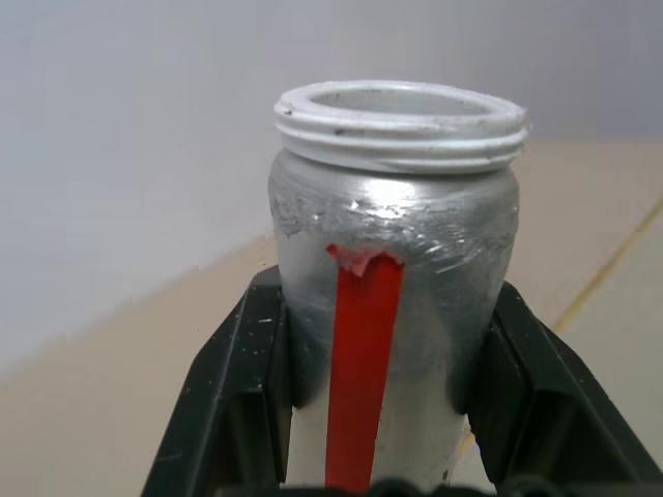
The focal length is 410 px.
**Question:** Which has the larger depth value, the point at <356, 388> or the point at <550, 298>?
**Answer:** the point at <550, 298>

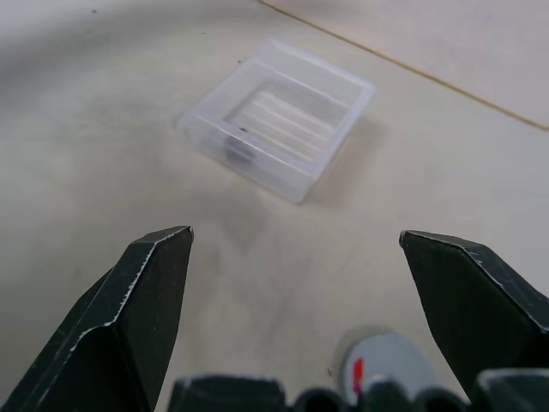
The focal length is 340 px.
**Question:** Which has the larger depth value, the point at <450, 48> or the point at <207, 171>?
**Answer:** the point at <450, 48>

